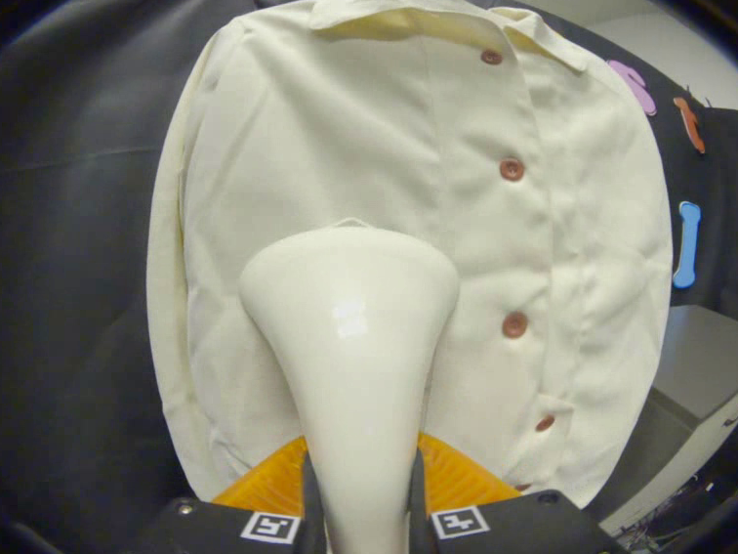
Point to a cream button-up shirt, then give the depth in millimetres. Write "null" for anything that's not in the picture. (421, 179), 151 millimetres
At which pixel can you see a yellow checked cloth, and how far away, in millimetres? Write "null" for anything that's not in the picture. null
